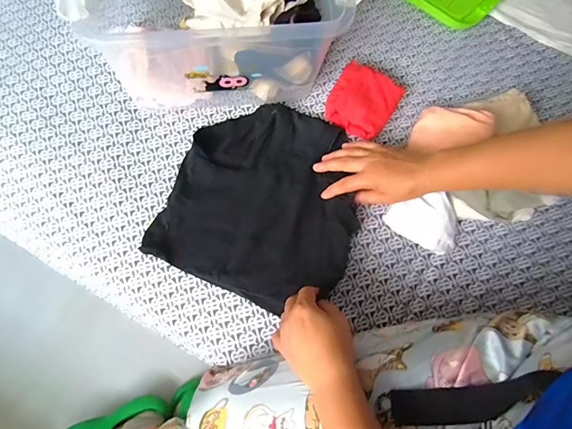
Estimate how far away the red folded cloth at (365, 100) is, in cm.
59.1
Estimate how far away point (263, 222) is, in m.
0.531
